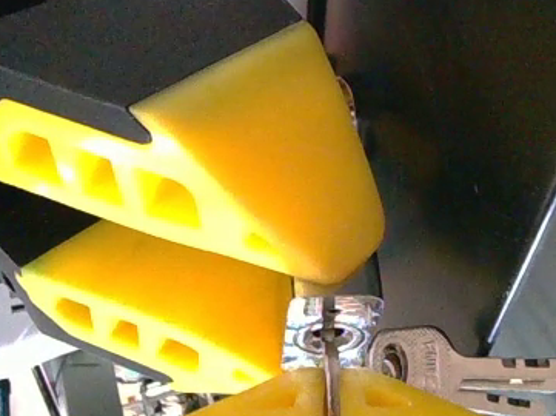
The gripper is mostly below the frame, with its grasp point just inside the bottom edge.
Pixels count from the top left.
the padlock at x=339, y=330 fingertip range - 1 centimeter
